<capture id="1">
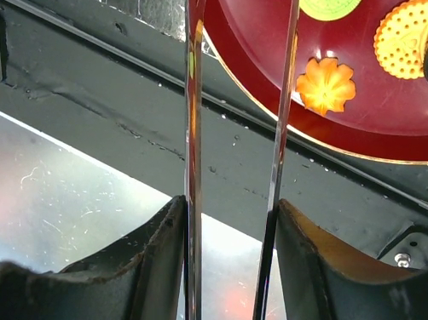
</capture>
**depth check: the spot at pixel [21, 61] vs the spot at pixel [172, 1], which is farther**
the spot at pixel [21, 61]

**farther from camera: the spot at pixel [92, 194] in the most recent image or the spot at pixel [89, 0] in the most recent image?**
the spot at pixel [92, 194] in the most recent image

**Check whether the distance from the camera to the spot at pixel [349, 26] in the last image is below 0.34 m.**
yes

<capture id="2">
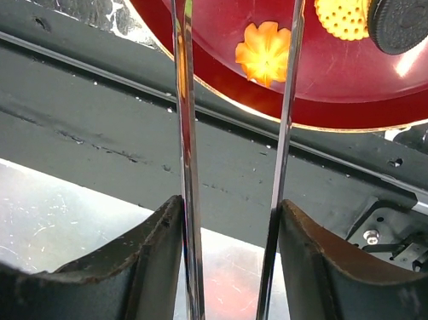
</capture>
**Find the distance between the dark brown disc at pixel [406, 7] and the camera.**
approximately 0.173 m

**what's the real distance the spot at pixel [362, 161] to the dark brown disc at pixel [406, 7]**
approximately 0.143 m

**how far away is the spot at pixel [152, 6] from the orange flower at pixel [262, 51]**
approximately 0.075 m

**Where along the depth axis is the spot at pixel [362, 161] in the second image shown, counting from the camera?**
approximately 0.285 m

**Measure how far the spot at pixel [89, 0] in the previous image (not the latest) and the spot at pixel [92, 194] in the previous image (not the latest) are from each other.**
approximately 0.215 m

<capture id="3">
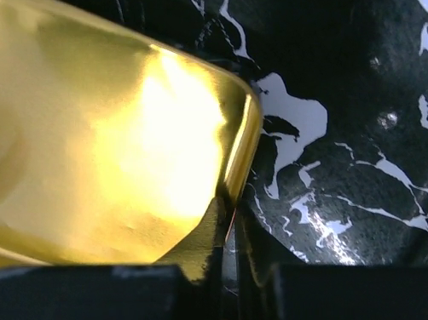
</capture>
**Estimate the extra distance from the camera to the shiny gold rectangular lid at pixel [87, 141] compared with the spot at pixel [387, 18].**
approximately 0.047 m

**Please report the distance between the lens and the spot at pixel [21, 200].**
approximately 0.167 m

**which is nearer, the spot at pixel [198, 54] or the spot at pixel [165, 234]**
the spot at pixel [198, 54]

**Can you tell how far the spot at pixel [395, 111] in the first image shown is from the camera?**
approximately 0.238 m

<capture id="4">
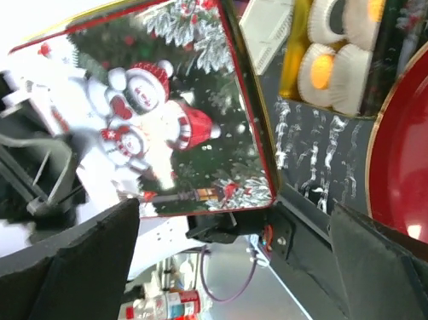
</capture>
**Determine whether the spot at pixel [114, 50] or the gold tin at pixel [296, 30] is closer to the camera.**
the spot at pixel [114, 50]

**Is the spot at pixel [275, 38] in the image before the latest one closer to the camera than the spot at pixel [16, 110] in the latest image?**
yes

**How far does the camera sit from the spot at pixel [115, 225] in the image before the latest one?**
approximately 0.164 m

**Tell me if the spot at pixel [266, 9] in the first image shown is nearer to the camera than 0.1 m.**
no

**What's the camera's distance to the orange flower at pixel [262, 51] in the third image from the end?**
approximately 0.219 m

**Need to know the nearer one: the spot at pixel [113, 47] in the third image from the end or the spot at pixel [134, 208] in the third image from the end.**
the spot at pixel [113, 47] in the third image from the end

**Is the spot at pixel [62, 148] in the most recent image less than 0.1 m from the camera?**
no

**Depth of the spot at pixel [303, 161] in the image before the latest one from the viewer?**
approximately 0.127 m

